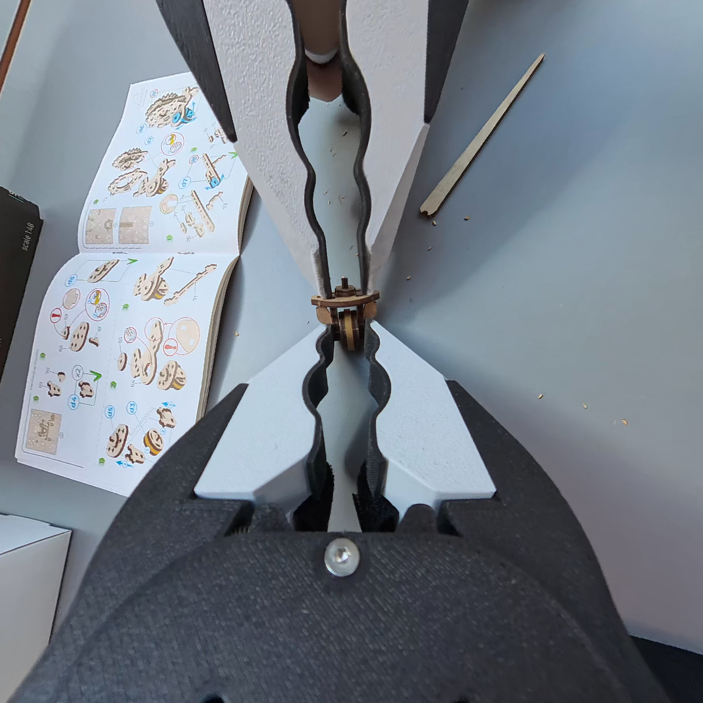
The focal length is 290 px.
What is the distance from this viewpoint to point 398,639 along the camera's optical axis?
1.63 inches

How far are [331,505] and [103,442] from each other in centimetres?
15.0

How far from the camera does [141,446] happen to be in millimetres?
175

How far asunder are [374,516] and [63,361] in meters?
0.223

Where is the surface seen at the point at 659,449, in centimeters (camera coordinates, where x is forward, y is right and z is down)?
(11.7, 12.2, 3.9)

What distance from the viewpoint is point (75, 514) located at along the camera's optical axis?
0.596ft

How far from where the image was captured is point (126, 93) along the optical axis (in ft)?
0.821

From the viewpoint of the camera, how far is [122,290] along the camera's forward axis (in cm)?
19.2

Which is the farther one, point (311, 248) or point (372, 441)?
point (311, 248)

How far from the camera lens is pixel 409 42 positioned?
0.301ft

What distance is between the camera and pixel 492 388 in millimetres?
136

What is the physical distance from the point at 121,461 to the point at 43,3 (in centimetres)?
50.3

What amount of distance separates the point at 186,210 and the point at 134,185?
0.060 m

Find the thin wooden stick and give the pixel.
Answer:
[483, 137]

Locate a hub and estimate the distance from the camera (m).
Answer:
(345,300), 0.132 m

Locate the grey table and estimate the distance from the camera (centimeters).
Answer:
(551, 304), 13.7 centimeters

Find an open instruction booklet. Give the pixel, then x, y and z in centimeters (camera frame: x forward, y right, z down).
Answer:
(133,296), at (18.8, -13.9, -3.5)

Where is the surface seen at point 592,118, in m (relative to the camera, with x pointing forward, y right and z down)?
(0.147, 0.121, -0.117)

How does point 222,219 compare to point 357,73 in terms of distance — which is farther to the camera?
point 222,219

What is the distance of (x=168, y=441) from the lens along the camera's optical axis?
170 millimetres

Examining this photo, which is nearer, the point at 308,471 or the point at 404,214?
the point at 308,471
